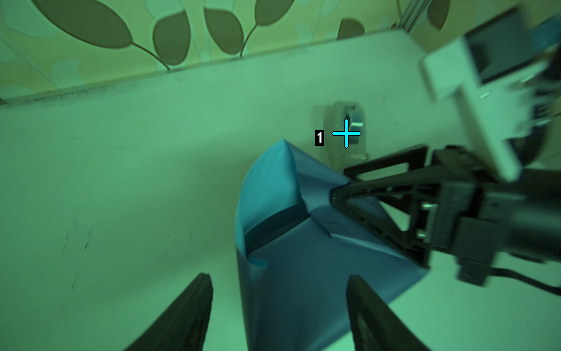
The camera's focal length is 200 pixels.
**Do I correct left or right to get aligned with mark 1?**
Right, as far as I can tell.

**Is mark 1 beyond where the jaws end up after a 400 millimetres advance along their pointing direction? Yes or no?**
no

